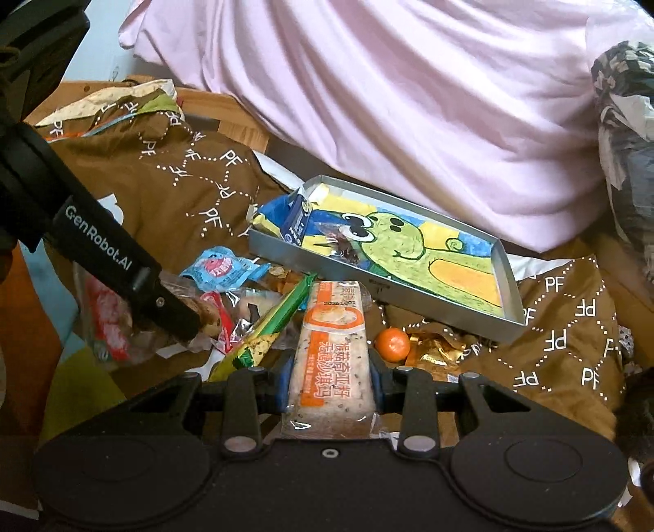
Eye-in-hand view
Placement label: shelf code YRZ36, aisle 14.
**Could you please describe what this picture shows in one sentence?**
A black robotic gripper is positioned over a brown patterned cloth holding packaged snacks, a small round orange item and a grey-rimmed tray with a cartoon picture, with a pink cloth behind them.

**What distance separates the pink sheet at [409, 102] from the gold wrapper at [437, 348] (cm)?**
43.3 centimetres.

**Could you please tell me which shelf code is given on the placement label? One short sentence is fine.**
The shelf code is YRZ36.

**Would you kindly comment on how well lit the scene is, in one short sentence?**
The scene is fairly well lit, with the items in the middle clearly visible.

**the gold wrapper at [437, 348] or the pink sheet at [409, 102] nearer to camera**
The gold wrapper.

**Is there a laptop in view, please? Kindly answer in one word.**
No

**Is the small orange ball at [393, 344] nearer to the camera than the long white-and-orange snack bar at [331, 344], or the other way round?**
The long white-and-orange snack bar.

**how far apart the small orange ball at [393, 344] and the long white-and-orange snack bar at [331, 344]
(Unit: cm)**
15.8 centimetres.

